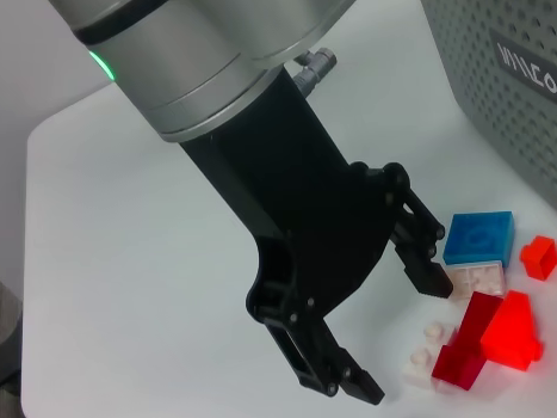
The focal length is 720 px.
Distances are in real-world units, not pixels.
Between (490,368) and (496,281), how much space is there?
0.148 ft

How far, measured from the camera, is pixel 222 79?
230 mm

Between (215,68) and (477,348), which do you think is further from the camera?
(477,348)

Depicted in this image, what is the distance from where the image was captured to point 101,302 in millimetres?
488

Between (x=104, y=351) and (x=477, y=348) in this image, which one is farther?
(x=104, y=351)

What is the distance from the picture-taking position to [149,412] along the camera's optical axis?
15.81 inches

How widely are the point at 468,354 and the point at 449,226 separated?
0.093m

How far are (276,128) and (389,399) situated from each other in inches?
6.29

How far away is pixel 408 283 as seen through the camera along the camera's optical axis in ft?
1.270

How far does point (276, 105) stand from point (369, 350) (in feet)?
0.552

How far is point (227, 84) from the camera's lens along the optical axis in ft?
0.758

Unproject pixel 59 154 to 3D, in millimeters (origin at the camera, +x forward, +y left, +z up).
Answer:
(667, 198, 49)

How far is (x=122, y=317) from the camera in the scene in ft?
1.536

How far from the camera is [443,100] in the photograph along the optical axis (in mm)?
485

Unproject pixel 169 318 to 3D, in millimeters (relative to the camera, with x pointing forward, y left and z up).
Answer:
(449, 67, -67)

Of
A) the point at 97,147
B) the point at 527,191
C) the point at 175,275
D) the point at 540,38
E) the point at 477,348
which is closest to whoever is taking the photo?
the point at 540,38

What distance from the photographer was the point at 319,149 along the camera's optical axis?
10.39 inches

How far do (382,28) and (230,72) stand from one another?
384mm

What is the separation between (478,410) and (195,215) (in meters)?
0.258

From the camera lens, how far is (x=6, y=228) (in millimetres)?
776

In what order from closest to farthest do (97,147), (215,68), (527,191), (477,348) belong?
(215,68) < (477,348) < (527,191) < (97,147)

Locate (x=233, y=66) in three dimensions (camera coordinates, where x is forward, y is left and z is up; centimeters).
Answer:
(23.0, 1.4, 4.5)

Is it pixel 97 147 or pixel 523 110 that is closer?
pixel 523 110
